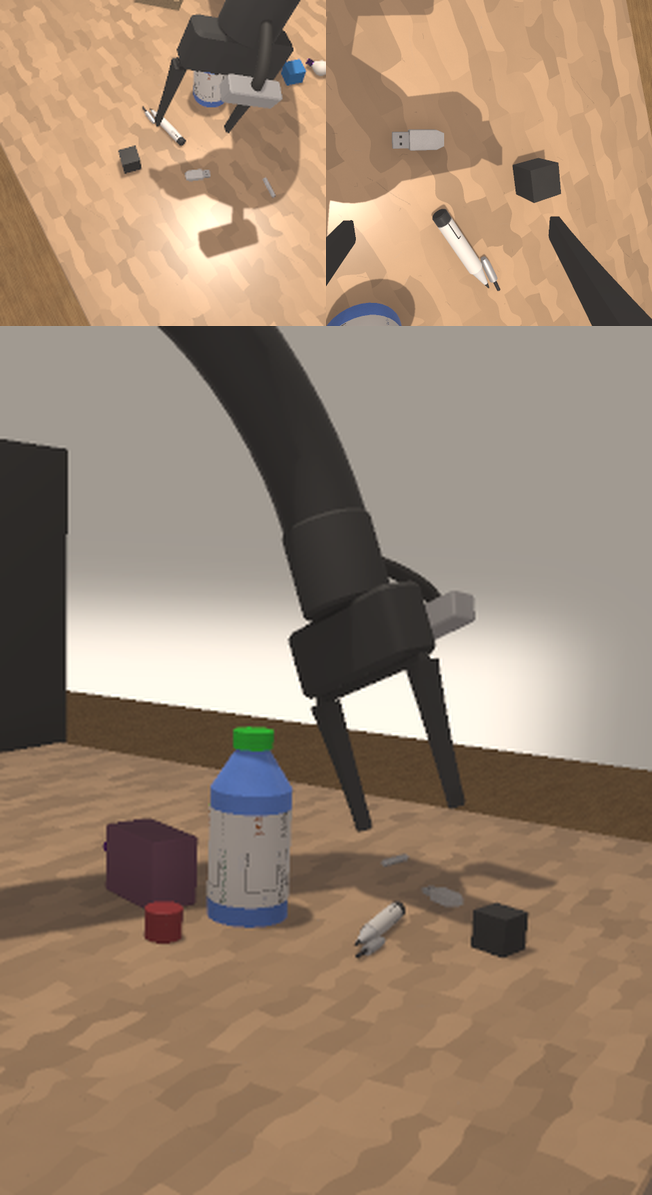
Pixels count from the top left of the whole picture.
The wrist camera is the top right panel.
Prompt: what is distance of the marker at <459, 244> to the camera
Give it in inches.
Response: 9.0 inches

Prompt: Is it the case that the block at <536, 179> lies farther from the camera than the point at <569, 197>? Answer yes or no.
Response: no

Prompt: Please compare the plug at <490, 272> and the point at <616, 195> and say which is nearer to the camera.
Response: the plug at <490, 272>

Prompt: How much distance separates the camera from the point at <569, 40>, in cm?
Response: 26.0 centimeters

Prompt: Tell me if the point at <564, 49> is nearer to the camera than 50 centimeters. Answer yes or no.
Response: yes

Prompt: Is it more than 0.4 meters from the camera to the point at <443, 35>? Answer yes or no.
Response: no

